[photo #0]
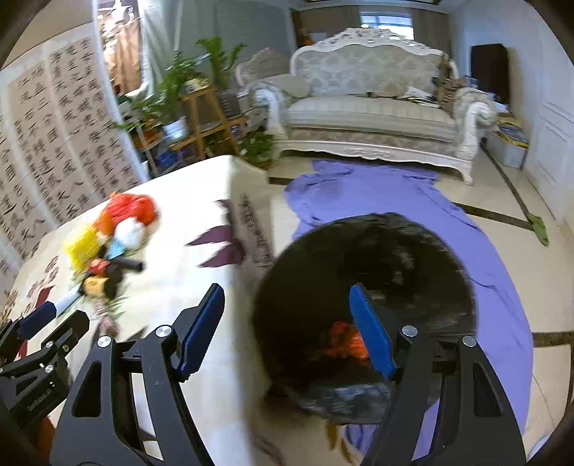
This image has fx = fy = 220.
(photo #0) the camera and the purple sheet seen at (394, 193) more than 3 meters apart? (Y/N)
N
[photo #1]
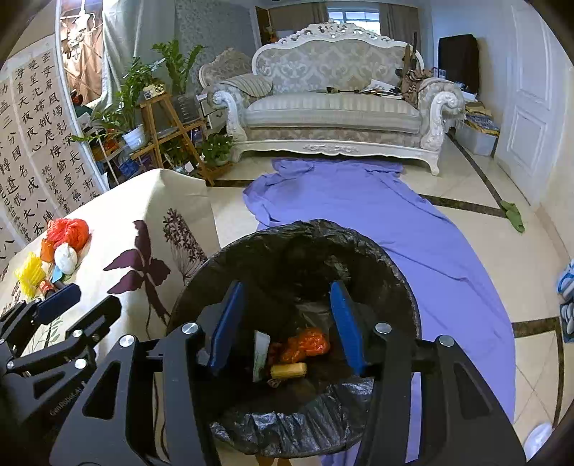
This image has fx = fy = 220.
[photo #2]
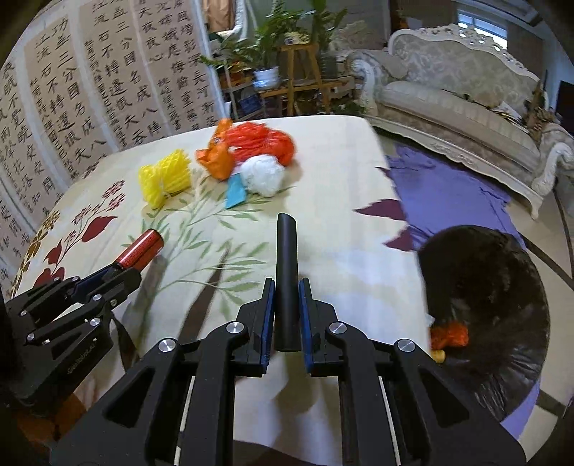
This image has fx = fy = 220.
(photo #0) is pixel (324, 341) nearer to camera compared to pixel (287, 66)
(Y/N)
Y
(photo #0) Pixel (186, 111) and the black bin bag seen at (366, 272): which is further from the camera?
pixel (186, 111)
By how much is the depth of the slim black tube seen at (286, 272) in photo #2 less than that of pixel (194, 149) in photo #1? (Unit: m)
1.20 meters
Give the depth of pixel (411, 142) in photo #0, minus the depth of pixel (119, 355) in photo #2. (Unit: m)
1.14 meters
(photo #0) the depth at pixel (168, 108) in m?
approximately 1.13 meters
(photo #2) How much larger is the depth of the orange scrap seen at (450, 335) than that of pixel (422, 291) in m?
approximately 0.14 meters
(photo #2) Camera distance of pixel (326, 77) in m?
approximately 1.15 meters
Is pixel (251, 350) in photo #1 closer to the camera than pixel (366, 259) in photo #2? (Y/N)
N
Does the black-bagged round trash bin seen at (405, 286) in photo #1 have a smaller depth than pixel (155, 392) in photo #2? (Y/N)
N
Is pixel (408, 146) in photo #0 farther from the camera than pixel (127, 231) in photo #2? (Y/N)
Y
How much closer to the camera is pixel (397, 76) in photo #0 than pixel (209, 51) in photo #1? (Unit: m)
1.00 meters
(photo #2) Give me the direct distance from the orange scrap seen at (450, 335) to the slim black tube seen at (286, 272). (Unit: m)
approximately 0.35 meters
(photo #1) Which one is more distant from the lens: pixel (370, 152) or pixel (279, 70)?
pixel (279, 70)
